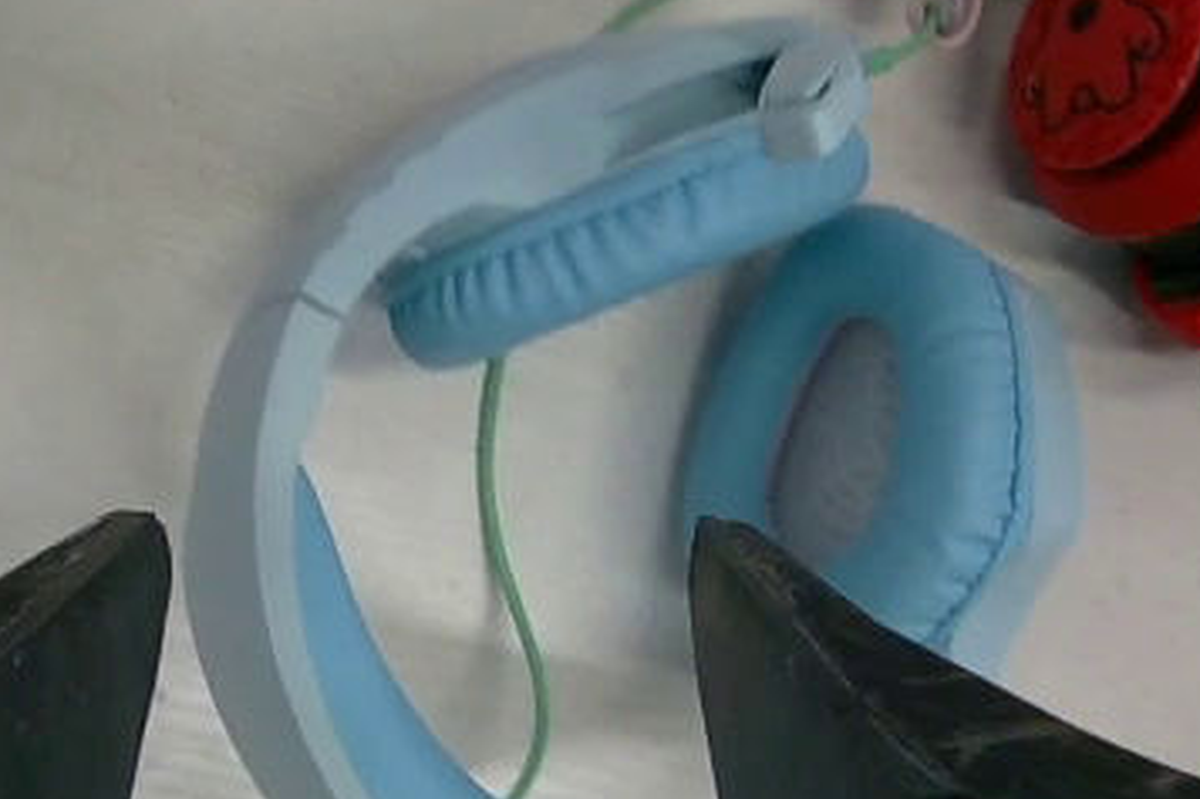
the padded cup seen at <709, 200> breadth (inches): 0.9
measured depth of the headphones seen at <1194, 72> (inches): 12.1
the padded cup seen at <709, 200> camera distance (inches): 9.8
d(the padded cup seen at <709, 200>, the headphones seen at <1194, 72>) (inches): 5.7
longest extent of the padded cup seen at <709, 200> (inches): 4.0
